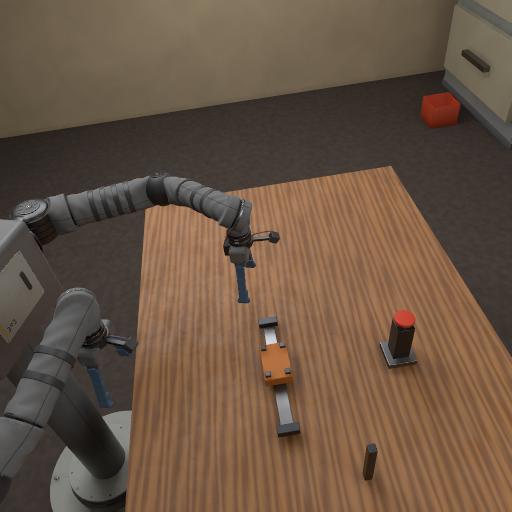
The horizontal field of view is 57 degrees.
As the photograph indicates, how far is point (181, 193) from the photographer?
129.7cm

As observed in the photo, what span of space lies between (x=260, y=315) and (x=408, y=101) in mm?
3311

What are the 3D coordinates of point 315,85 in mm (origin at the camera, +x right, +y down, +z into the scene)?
(567, -1626, 4448)

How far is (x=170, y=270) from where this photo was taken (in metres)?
1.734

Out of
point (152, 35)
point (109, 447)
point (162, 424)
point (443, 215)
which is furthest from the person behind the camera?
point (152, 35)

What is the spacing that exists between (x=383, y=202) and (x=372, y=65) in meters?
3.003

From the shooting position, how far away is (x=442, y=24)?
13.823 ft

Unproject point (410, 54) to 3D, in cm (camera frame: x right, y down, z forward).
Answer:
(144.5, -188.5, 436.3)

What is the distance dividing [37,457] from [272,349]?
1409 mm

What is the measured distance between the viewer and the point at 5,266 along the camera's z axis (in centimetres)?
114.2

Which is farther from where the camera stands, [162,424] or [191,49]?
[191,49]

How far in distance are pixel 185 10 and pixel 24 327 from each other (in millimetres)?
3445

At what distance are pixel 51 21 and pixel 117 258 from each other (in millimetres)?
2206

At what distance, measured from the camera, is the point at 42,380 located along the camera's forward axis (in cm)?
83.2

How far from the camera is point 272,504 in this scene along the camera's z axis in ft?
3.672

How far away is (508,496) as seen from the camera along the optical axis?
1.082 m

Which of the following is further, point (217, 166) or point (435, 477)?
point (217, 166)

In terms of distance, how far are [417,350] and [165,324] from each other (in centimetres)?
79.9

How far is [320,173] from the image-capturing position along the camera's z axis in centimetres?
347.3

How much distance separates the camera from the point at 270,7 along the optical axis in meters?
3.929

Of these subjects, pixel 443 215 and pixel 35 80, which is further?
pixel 35 80

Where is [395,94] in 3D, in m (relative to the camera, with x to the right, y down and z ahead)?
(1.271, -1.472, 4.251)

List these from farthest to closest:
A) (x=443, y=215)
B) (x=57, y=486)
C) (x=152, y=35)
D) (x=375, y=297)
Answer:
(x=152, y=35) → (x=443, y=215) → (x=57, y=486) → (x=375, y=297)
